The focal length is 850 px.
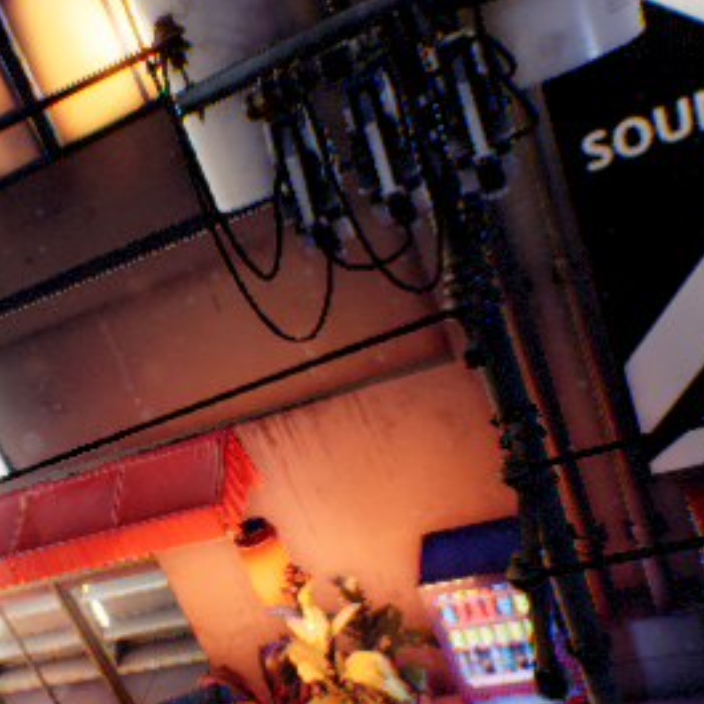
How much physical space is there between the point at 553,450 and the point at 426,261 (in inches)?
77.9

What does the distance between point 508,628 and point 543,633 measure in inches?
189

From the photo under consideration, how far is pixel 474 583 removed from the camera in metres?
7.85

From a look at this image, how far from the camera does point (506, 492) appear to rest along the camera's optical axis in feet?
27.9

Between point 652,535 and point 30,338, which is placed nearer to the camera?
point 652,535

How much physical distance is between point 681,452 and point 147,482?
4833 mm

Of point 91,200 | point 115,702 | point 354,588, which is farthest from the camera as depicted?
point 115,702

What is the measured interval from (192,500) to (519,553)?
4.85 meters

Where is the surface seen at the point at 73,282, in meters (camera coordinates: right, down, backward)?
(-2.76, -0.68, -8.13)

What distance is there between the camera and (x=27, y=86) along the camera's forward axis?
7.69 meters

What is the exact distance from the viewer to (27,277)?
8149 millimetres

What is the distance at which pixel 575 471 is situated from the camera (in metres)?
8.01

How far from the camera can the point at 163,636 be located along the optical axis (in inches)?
474

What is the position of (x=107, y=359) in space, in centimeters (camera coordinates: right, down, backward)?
(-259, 9, -870)

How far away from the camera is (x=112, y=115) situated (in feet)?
28.1

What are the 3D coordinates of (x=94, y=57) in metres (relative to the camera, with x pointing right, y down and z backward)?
(-2.56, -2.85, -8.38)

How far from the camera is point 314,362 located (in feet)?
14.4

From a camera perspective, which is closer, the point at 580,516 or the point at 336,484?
the point at 580,516

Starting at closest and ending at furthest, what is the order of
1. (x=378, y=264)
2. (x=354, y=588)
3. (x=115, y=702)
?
(x=378, y=264)
(x=354, y=588)
(x=115, y=702)

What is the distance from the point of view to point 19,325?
834 cm

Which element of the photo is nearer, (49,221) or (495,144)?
(495,144)

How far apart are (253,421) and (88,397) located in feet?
6.25

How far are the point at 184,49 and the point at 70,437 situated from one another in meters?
6.61
